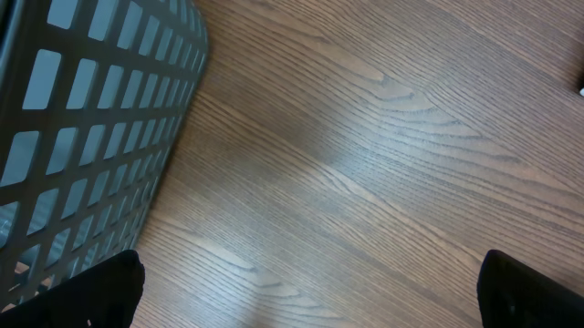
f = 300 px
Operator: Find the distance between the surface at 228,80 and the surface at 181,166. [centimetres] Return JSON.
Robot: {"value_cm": 12.1}
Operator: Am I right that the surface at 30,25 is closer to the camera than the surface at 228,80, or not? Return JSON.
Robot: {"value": true}
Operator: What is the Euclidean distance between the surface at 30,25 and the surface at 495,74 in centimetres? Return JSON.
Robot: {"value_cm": 39.2}
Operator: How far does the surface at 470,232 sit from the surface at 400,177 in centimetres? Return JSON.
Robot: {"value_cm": 11.2}
